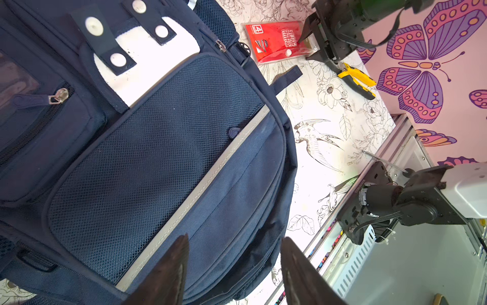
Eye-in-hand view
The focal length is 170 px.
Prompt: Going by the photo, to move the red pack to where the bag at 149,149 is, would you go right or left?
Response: left

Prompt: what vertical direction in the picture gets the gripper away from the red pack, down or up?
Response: down

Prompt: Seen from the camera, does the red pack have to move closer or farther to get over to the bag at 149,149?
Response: closer

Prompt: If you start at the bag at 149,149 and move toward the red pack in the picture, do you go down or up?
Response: up

